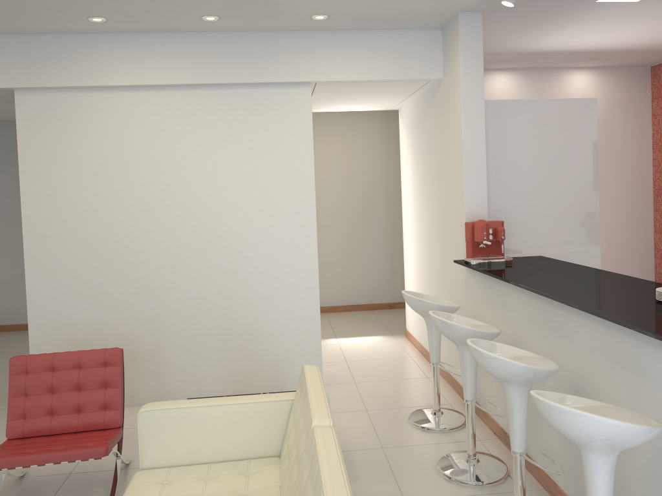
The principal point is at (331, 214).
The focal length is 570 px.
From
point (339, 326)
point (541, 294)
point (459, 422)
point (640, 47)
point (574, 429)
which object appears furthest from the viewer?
point (339, 326)

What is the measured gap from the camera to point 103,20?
4423 millimetres

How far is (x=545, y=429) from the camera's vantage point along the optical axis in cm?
334

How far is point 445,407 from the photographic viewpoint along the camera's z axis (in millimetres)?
4691

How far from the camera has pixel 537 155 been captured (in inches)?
191

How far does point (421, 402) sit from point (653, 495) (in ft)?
8.32

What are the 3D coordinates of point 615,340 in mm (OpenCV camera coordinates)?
(1295, 574, 2609)

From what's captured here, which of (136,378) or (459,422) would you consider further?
(136,378)

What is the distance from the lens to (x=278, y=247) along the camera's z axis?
16.6ft

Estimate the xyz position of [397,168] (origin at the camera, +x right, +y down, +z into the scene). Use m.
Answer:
(1.00, -0.68, 8.61)

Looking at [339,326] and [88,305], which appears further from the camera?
[339,326]

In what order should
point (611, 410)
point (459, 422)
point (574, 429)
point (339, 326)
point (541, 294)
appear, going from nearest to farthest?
1. point (574, 429)
2. point (611, 410)
3. point (541, 294)
4. point (459, 422)
5. point (339, 326)

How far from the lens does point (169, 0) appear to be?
4.04 meters

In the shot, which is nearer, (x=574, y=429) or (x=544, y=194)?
(x=574, y=429)

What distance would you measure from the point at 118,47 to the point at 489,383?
4.00 metres

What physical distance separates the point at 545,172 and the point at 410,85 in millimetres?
1449

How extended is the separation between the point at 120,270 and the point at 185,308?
2.12 ft

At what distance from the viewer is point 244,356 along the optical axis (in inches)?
199

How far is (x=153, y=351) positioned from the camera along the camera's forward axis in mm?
4972

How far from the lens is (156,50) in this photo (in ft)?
15.8

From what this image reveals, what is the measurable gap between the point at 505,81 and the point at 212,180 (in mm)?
3852

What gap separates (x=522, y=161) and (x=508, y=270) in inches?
50.1

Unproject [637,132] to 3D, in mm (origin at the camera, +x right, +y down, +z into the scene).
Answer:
(3751, -1008, 7012)
